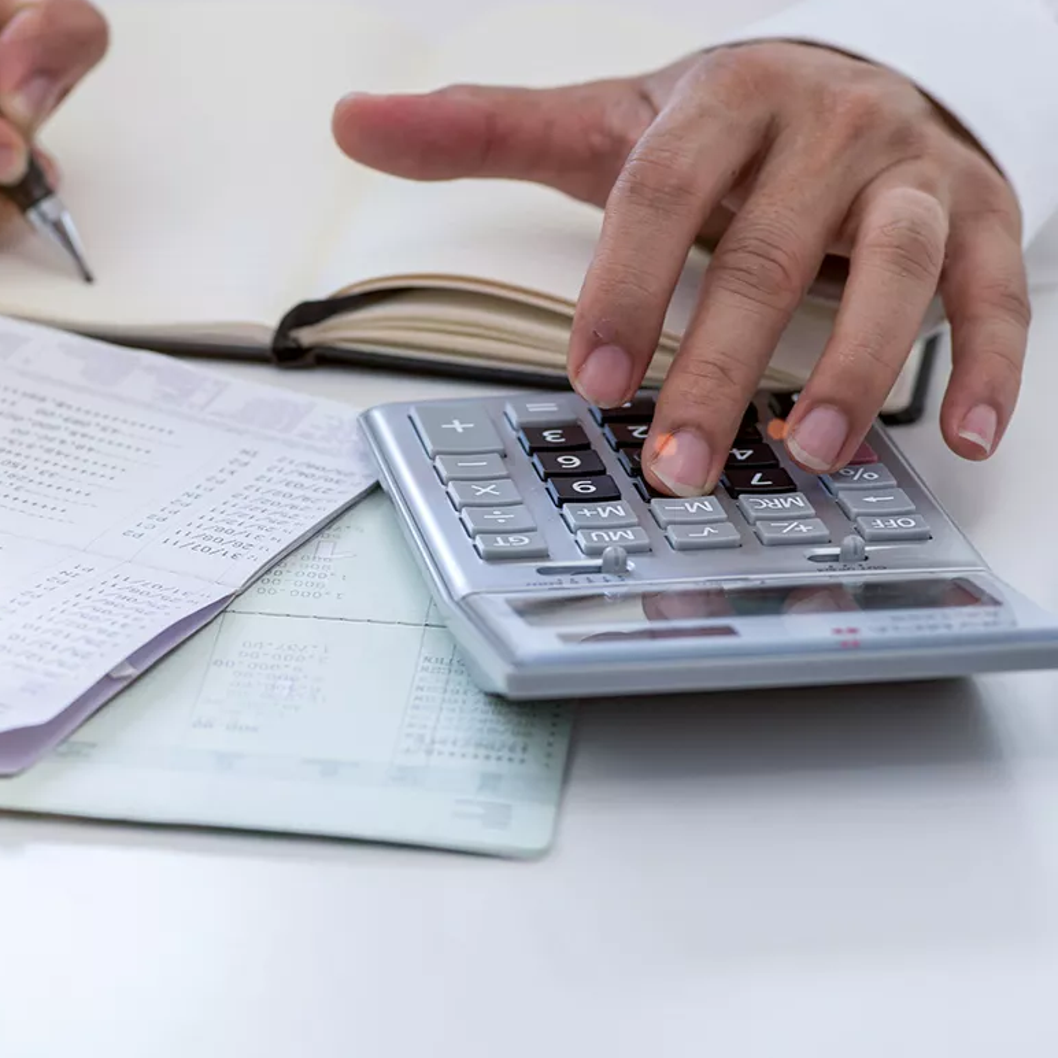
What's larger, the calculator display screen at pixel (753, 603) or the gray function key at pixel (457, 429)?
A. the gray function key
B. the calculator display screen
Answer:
B.
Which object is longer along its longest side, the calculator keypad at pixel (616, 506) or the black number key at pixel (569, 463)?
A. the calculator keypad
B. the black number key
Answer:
A.
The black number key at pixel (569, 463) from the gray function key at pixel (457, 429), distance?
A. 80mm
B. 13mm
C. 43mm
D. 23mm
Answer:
D.
